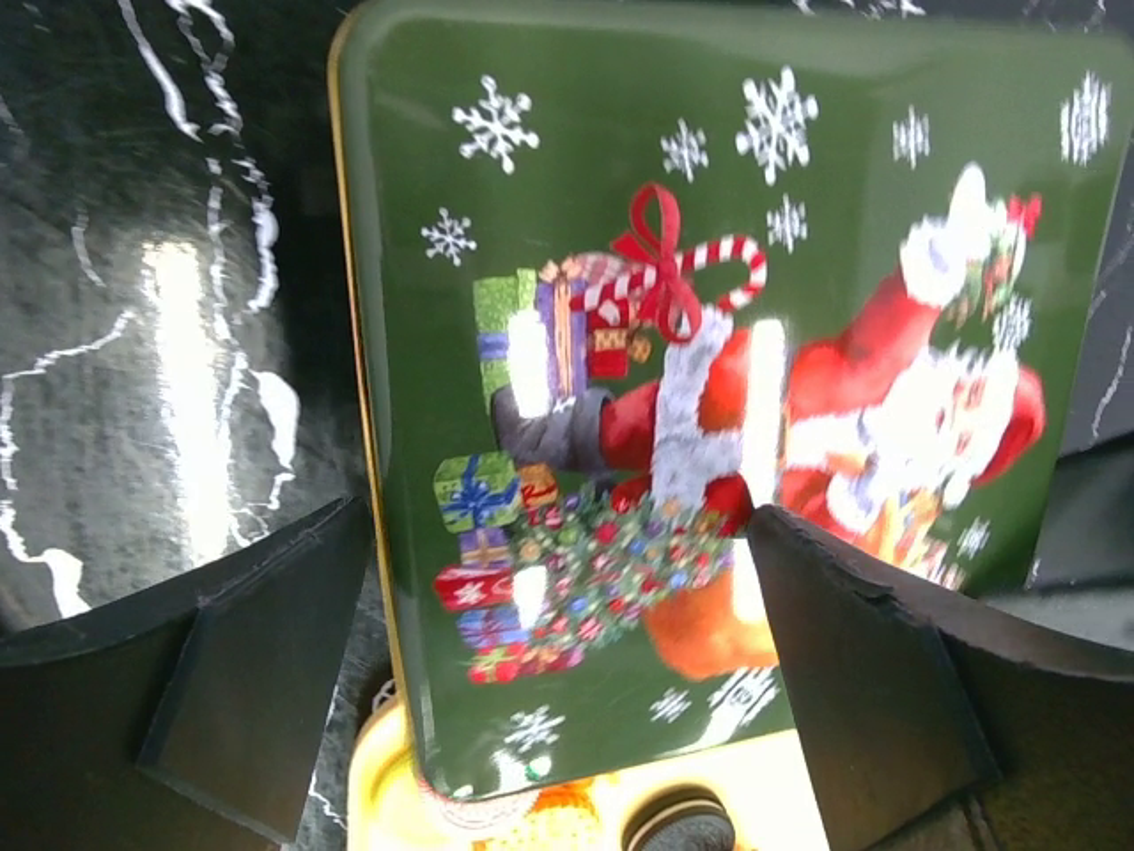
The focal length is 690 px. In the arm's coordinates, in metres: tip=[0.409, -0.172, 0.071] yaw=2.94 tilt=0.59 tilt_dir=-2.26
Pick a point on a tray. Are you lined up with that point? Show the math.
Tray: pixel (828, 222)
Spot straight below the gripper: (560, 521)
Error right in the picture ≈ 0.053 m
Error up in the picture ≈ 0.062 m
Picture right, in the arm's axes = (cos(yaw), sin(yaw)) = (cos(2.94), sin(2.94)) = (-0.980, 0.200)
Picture up, in the arm's axes = (-sin(yaw), cos(yaw)) = (-0.200, -0.980)
Move = error right × picture right + error up × picture up = 0.053 × (-0.980, 0.200) + 0.062 × (-0.200, -0.980) = (-0.064, -0.050) m
Target = tip + move = (0.409, -0.172) + (-0.064, -0.050) = (0.345, -0.222) m
Length of the move = √((-0.064)² + (-0.050)²) = 0.081 m
Lined up (within 0.02 m)? 0.081 ≥ 0.02, so no
